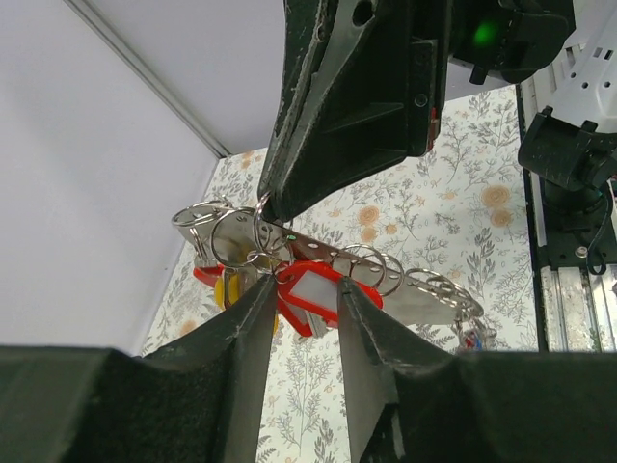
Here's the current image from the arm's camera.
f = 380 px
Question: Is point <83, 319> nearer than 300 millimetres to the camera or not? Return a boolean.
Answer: False

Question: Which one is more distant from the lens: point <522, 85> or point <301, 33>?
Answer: Point <522, 85>.

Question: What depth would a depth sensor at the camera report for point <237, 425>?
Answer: 76 millimetres.

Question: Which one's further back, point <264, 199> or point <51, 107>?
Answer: Point <51, 107>.

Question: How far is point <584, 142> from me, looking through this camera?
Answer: 372 millimetres.

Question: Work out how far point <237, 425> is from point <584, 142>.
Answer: 436 millimetres.

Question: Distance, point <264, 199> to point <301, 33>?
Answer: 70 millimetres.

